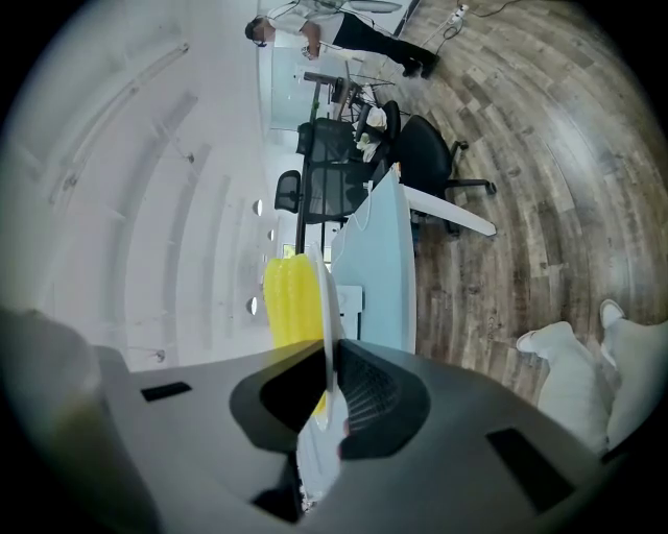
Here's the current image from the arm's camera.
1. Do you have the corn in sight? Format: JSON
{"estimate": true}
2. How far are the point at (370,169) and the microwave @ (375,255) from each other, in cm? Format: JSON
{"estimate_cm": null}
3. Give the depth of the point at (451,302) relative to the camera. Use cm. Format: JSON
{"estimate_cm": 92.6}
